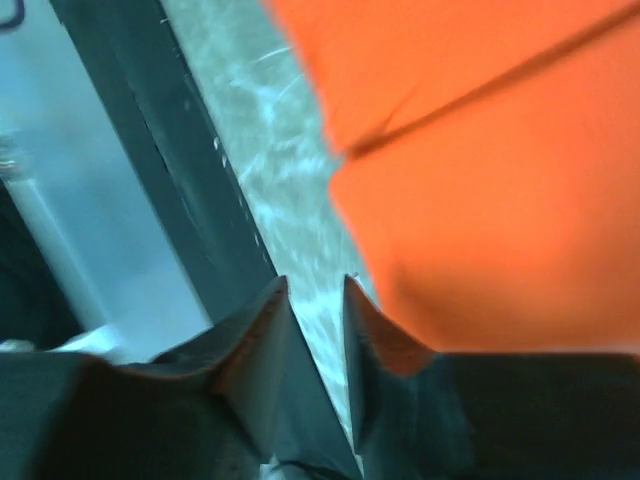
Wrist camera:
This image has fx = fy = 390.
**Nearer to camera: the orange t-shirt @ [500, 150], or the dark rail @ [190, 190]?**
orange t-shirt

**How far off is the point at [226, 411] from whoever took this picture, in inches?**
2.5

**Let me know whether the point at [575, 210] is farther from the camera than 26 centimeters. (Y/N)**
N

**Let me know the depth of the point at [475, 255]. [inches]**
6.1

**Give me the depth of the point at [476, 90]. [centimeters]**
13.1

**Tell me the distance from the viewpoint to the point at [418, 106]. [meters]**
0.146

